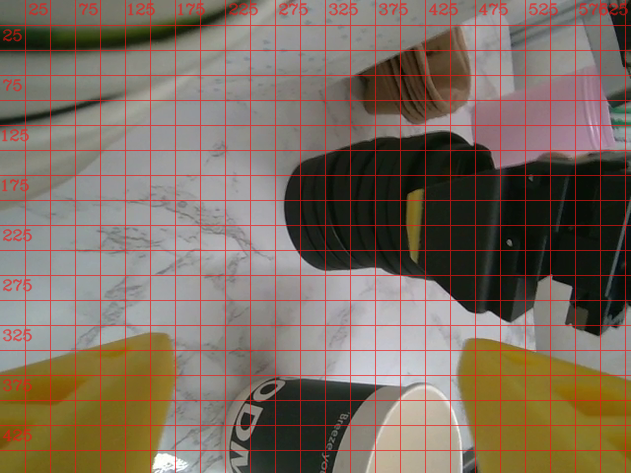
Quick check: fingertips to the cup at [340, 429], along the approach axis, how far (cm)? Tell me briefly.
Looks like 3.3 centimeters.
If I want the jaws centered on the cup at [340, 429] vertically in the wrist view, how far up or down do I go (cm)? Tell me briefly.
8.0 centimeters down in the wrist view.
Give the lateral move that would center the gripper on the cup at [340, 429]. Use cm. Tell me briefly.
1.0 centimeters to the right, more or less.
